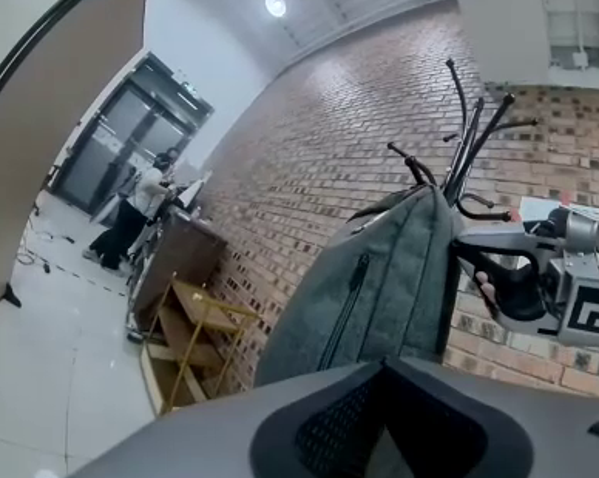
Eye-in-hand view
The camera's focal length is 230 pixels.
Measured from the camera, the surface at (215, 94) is 4.6 meters away.
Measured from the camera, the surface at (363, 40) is 2.8 meters away.
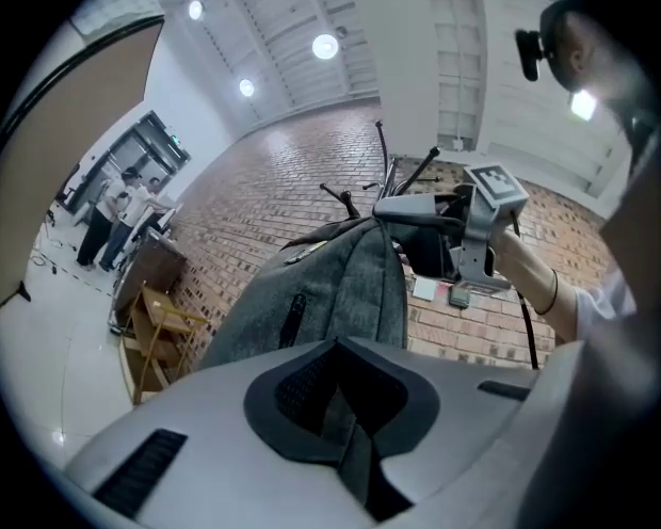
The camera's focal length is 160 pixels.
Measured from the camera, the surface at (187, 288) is 1.2 meters away.
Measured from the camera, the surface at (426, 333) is 0.6 meters away.
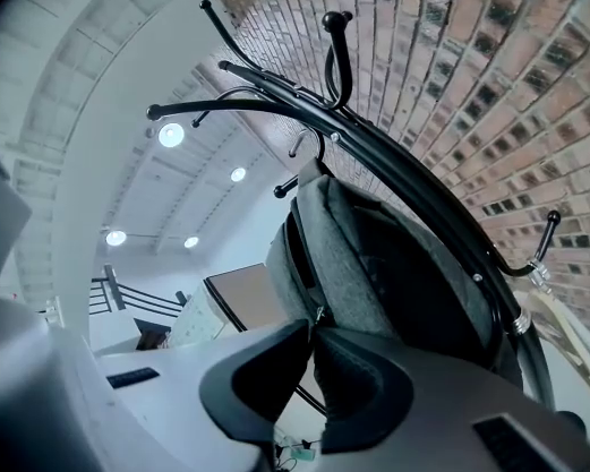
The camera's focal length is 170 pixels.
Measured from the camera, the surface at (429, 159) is 0.5 meters away.
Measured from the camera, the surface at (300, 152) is 2.3 meters away.
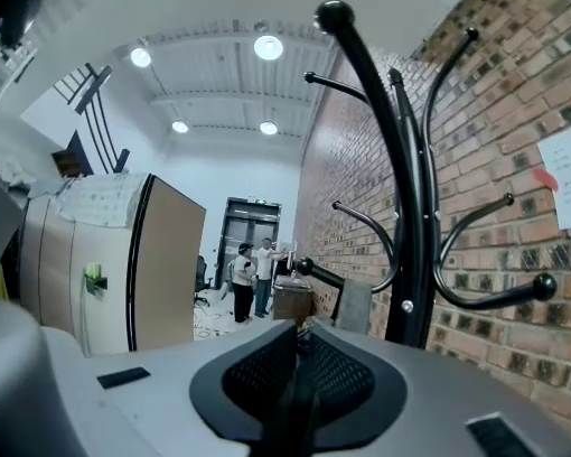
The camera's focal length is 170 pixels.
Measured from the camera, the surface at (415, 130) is 0.2 meters away.
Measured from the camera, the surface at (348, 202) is 1.3 meters away.
